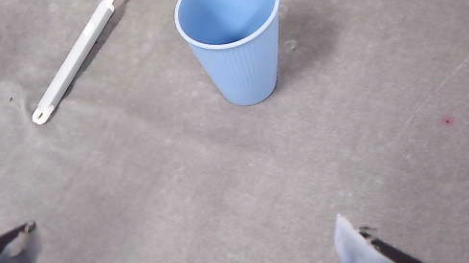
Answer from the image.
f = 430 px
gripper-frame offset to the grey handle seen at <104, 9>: left 10 centimeters, up 4 centimeters, forward 42 centimeters
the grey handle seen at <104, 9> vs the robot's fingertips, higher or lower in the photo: higher
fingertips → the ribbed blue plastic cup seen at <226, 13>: 30 centimeters
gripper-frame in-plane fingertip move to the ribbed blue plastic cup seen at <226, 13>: right 3 centimeters, up 5 centimeters
